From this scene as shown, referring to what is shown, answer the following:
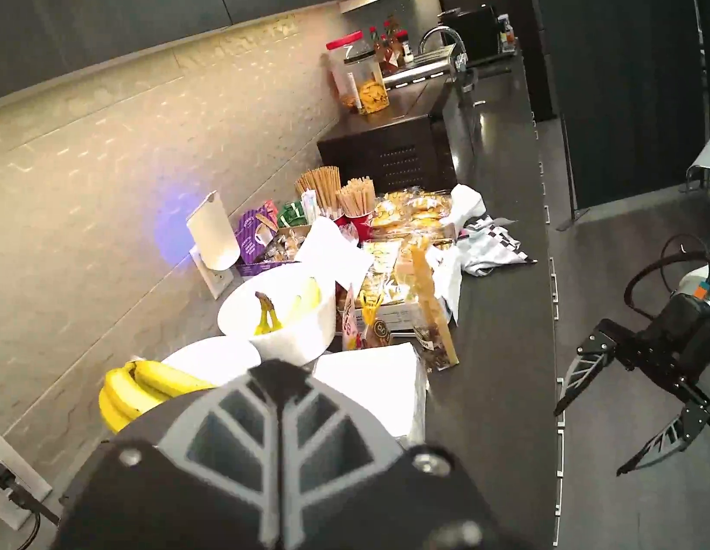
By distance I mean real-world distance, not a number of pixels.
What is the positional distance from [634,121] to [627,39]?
0.444m

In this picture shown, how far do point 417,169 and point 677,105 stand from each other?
2.055 metres

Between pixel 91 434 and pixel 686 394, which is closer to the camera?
pixel 686 394

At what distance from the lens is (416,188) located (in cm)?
115.6

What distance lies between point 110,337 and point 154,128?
1.259 feet

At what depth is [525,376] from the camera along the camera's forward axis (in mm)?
711

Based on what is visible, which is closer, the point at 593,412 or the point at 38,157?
the point at 38,157

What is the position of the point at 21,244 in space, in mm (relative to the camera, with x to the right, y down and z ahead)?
(-439, -39, 477)

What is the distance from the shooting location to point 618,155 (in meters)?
2.398

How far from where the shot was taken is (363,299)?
2.590 feet

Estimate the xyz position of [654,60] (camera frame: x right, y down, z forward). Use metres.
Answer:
(1.636, -1.121, 2.110)

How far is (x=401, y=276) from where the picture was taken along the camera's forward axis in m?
0.873

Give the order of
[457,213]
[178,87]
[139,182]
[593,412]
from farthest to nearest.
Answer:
[593,412]
[457,213]
[178,87]
[139,182]

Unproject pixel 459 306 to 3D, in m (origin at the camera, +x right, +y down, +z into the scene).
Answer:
(0.218, 0.065, 0.902)

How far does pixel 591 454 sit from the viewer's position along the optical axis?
1.412 m

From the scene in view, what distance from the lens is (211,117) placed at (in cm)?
84.9

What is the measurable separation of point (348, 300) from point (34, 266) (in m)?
0.515

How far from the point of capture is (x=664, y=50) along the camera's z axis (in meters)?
2.075

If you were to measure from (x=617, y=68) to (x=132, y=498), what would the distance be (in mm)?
2789

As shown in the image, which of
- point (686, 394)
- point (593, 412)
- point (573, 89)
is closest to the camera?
point (686, 394)

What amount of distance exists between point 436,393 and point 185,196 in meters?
0.579

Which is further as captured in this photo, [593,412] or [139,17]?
[593,412]

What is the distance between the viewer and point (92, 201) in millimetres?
581
